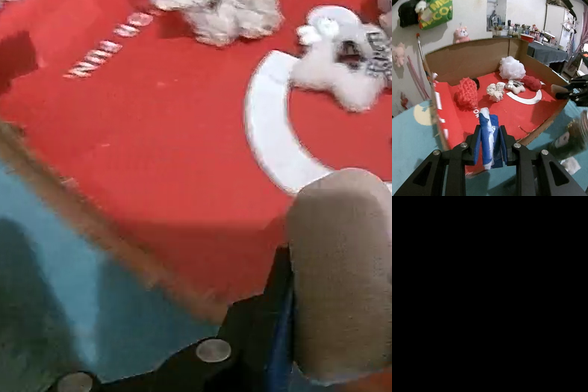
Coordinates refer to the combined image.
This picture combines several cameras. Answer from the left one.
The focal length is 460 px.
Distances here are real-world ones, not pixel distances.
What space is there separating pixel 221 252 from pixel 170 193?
0.039 m

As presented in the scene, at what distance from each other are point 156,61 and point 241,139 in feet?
0.270

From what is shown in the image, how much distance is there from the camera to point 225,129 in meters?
0.228

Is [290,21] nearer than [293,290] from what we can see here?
No

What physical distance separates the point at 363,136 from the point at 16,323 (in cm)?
19.1

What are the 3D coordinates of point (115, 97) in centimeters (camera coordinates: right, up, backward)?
(-4.7, 5.4, -25.8)

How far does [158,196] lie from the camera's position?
216mm

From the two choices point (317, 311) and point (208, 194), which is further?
point (208, 194)

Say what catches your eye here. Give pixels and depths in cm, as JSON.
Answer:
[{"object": "tan sponge", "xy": [344, 266], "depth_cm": 9.7}]

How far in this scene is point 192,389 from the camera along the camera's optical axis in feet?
0.230

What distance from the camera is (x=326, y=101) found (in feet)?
0.734

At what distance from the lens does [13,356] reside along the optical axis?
0.642ft

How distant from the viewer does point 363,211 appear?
10.2 centimetres

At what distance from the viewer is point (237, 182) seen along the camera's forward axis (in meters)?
0.211

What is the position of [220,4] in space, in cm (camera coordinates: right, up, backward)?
(1.0, 10.7, -24.6)

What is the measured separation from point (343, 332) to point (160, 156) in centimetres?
15.2

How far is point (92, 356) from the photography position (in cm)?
18.9

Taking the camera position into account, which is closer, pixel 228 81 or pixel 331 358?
pixel 331 358
